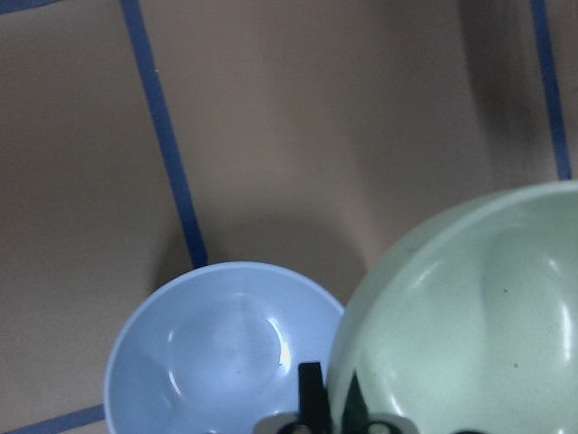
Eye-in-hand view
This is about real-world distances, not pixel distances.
| est. distance the spot at (498, 365) to the spot at (437, 56) | 18 centimetres. |
| camera-to-spot at (378, 228) distance | 28 centimetres. |
| spatial distance the spot at (298, 307) to the spot at (478, 347) | 11 centimetres. |
